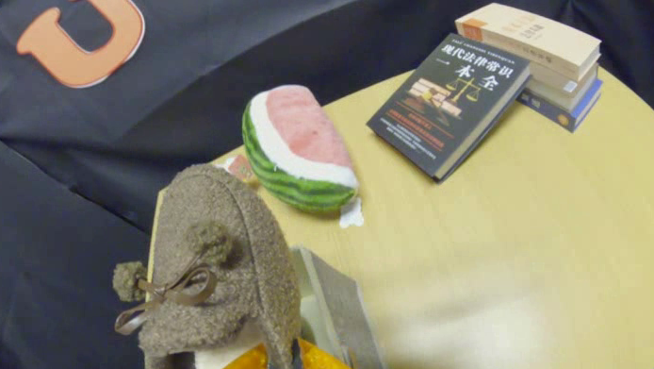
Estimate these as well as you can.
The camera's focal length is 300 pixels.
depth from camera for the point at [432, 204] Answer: ~0.438m
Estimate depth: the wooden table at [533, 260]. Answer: ~0.316m
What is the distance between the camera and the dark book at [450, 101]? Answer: ~0.443m
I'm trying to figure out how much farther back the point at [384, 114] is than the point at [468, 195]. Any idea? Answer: ~0.098m
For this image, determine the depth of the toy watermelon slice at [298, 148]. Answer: ~0.430m
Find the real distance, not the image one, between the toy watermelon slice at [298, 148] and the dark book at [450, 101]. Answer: ~0.259m
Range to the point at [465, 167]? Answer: ~0.453m
